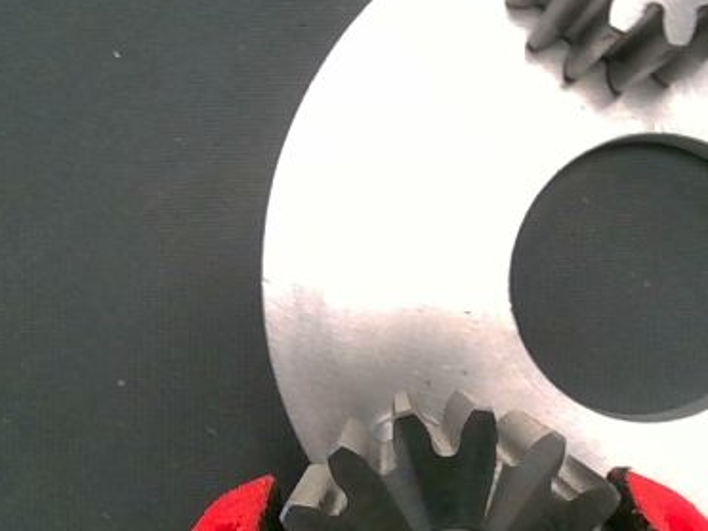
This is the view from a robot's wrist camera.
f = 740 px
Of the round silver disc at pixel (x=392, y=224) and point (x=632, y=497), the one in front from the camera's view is point (x=632, y=497).
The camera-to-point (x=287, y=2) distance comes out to 14 cm.
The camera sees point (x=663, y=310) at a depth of 13 cm.
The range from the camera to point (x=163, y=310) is 14 cm.
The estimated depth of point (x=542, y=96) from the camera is 13 cm.
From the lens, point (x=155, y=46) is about 14 cm away.
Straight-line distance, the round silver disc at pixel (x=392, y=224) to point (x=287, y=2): 5 cm.
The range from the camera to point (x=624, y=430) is 13 cm.
